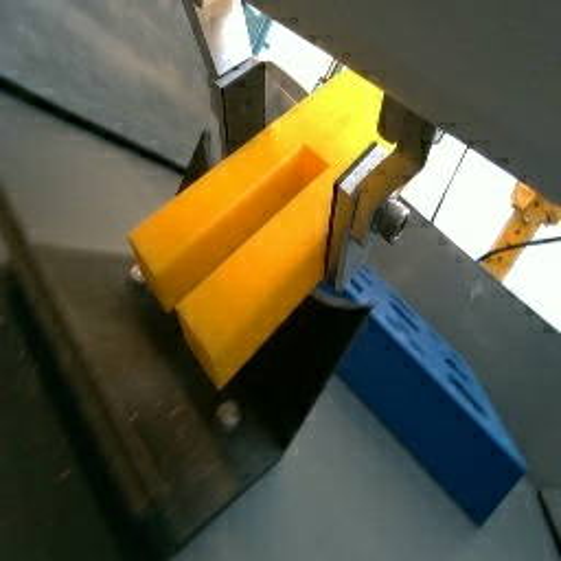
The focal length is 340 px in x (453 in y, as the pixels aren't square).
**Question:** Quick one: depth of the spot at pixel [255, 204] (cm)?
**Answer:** 13.0cm

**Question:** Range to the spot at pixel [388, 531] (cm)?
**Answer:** 18.8cm

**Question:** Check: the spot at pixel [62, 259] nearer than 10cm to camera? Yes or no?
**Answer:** no

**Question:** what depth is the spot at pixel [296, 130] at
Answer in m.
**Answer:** 0.142m

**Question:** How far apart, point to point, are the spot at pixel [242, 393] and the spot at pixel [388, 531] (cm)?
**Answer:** 10.2cm

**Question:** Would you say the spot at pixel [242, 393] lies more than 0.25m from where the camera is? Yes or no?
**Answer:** no

